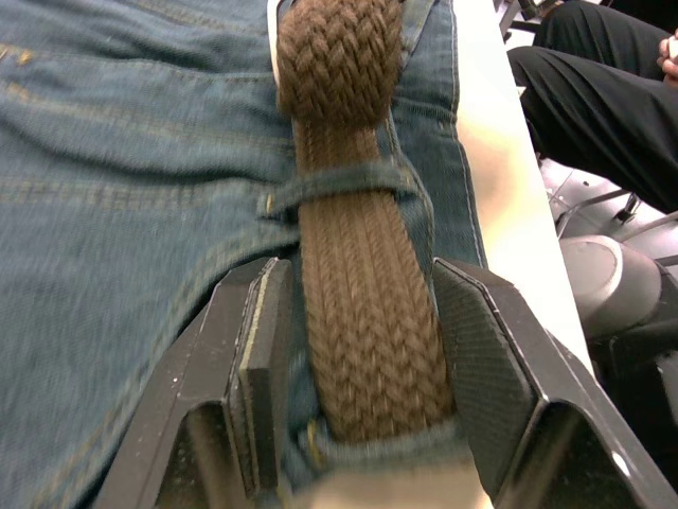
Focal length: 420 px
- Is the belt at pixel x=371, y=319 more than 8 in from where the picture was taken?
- no
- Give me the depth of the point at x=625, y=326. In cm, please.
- roughly 32.7 cm
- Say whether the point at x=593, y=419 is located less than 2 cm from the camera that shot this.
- no
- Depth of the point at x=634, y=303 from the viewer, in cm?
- roughly 32.5 cm
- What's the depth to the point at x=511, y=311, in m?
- roughly 0.069 m
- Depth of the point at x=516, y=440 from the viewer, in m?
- roughly 0.060 m
